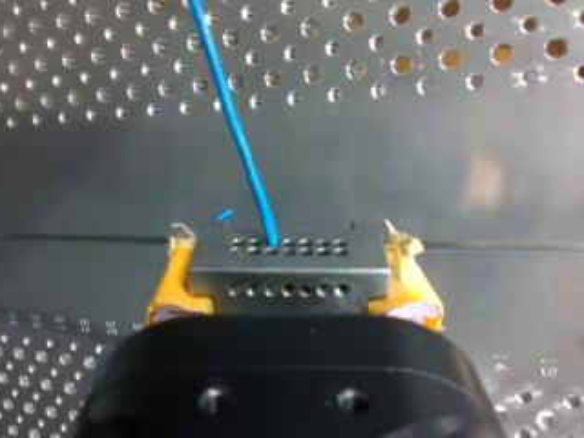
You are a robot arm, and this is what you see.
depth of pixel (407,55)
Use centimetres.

around 23.6 centimetres

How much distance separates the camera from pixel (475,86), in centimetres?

around 23.0 centimetres

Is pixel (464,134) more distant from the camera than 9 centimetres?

yes

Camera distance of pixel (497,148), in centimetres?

around 23.1 centimetres

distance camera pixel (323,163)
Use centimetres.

around 26.1 centimetres

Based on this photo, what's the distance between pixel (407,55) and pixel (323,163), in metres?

around 0.061 metres

